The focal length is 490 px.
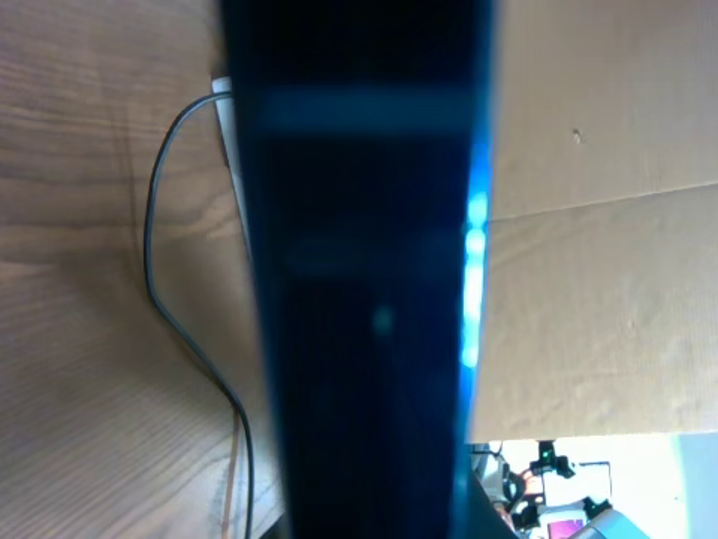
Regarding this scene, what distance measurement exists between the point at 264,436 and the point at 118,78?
0.316m

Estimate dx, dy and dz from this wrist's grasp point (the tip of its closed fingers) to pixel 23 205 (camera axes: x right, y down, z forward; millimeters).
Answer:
(-186, -68, 179)

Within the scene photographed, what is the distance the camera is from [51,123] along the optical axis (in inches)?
11.66

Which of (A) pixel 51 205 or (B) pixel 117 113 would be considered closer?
(A) pixel 51 205

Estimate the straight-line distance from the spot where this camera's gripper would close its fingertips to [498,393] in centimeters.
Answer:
84.8

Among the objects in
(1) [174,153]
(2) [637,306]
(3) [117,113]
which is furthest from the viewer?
(2) [637,306]

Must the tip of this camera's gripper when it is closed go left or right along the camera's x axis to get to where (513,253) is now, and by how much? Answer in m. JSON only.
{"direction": "right", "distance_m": 0.264}

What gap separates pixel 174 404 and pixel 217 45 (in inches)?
13.19

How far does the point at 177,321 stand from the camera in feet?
1.222

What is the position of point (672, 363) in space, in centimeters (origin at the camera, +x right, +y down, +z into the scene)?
(52.6, 15.7, 76.8)

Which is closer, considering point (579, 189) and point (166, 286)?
point (166, 286)

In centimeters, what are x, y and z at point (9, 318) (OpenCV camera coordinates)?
(-17.5, 2.4, 25.8)

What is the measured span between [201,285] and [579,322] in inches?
25.82

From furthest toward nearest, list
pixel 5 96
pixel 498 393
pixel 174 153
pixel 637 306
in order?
pixel 498 393, pixel 637 306, pixel 174 153, pixel 5 96

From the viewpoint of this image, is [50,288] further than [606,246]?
No

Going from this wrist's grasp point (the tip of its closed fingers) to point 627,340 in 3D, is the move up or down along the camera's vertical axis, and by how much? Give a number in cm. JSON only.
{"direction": "down", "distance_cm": 8.7}

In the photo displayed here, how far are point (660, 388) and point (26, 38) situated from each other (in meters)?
0.918

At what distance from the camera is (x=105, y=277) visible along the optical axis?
0.317 meters

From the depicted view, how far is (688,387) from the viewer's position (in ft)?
2.509

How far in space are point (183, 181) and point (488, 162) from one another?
1.858ft

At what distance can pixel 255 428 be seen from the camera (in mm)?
446

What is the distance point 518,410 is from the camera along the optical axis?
0.875m

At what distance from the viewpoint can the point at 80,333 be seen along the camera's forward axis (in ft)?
0.965

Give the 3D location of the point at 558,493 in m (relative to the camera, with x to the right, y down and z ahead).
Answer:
(1.088, 1.219, 2.544)

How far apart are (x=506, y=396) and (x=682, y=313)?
331 millimetres

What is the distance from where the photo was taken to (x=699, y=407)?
76.3 centimetres

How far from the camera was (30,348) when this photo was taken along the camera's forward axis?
0.266m
